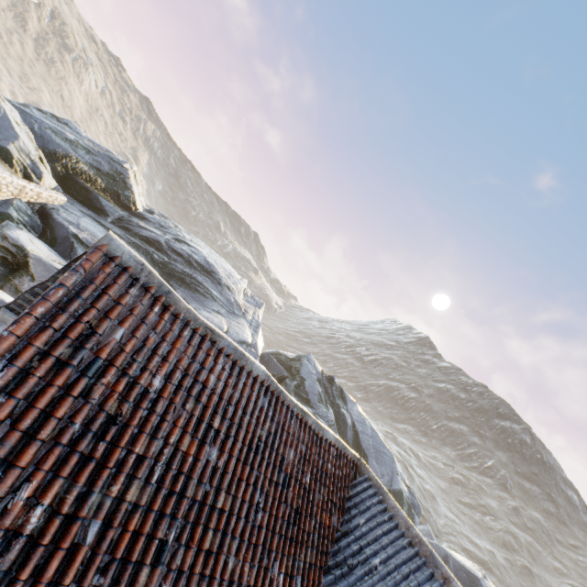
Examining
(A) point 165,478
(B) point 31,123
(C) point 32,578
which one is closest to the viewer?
(C) point 32,578

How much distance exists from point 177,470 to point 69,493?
1.20 m

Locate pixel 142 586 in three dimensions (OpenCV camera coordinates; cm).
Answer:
(-160, 311, 312)

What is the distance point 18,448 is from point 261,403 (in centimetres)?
332

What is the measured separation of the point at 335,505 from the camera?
646 centimetres

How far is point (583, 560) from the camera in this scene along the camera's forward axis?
56.9 meters

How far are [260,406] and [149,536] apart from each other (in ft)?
7.56

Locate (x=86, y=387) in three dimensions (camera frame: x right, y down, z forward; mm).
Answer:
(-2206, 1003, 3131)

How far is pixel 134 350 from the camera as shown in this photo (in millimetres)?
3654

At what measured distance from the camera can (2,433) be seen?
2.53m

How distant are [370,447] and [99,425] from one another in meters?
22.0

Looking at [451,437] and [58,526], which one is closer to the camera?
[58,526]

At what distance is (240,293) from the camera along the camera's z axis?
2408 centimetres

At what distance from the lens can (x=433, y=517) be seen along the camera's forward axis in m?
38.7

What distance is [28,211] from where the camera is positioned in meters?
13.4

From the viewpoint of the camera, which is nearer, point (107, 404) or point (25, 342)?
point (25, 342)

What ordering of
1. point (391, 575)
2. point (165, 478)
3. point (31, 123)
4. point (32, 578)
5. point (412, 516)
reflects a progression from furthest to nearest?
1. point (412, 516)
2. point (31, 123)
3. point (391, 575)
4. point (165, 478)
5. point (32, 578)

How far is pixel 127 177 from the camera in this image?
20.7 meters

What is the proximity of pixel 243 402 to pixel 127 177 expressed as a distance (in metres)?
21.6

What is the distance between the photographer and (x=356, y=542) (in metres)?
6.12

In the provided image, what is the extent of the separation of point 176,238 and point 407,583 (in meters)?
21.8

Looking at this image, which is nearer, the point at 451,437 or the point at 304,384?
the point at 304,384

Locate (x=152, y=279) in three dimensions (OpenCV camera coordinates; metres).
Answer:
(-1.92, -0.19, 3.99)
